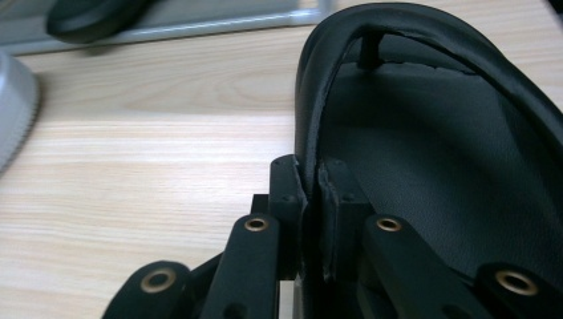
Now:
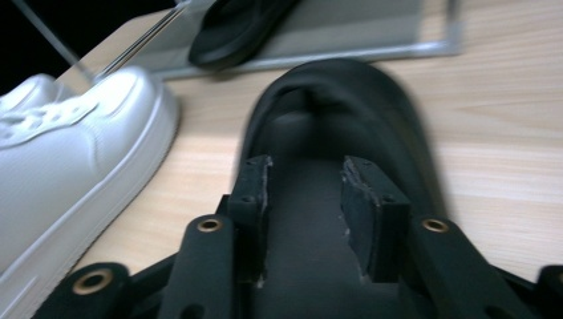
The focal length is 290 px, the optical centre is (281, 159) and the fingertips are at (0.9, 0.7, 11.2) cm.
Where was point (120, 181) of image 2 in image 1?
out of view
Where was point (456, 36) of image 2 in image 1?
[330, 4]
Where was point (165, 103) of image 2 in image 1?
[13, 81]
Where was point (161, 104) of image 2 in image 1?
[7, 82]
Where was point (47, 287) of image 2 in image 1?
out of view
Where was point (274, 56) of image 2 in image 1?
[154, 25]
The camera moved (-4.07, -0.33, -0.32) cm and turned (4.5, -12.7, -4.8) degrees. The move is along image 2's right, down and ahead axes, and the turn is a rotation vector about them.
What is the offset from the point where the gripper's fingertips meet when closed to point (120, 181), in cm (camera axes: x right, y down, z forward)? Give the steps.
Match in image 1: out of view, so can't triangulate
Depth ≈ 23.1 cm
Right of the camera = (x - centre x) × depth / focal length = (120 - 281) × 23.1 / 290 = -12.8 cm
Down from the camera = (y - centre y) × depth / focal length = (181 - 159) × 23.1 / 290 = 1.8 cm
Offset = (right, down, depth) - fingertips = (-12.8, 1.8, 23.1) - (0.9, 0.7, 11.2) = (-13.7, 1.1, 11.9) cm
Would the fingertips close on that exact spot? no
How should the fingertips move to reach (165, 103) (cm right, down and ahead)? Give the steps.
Match in image 1: (13, 81)
Lens distortion: small
Corrected for the turn = (13, 81) rotated by (-4.5, 12.7, 4.8) degrees = (122, 99)
Parallax in x = 122 - 165 = -43 px
Pixels from centre = 122 - 281 = -159 px
Depth = (focal length × move right - pixels from centre × move ahead) / parallax = (290 × (-4.07) - (-159) × (-0.32)) / (-43) = (-1180.3 - 50.88) / (-43) = -1231.18 / (-43) = 28.6 cm
Right of the camera = (x - centre x) × depth / focal length = (165 - 281) × 28.6 / 290 = -11.4 cm
Down from the camera = (y - centre y) × depth / focal length = (103 - 159) × 28.6 / 290 = -5.5 cm
Offset = (right, down, depth) - fingertips = (-11.4, -5.5, 28.6) - (0.9, 0.7, 11.2) = (-12.3, -6.2, 17.4) cm
Would the fingertips close on that exact spot? no
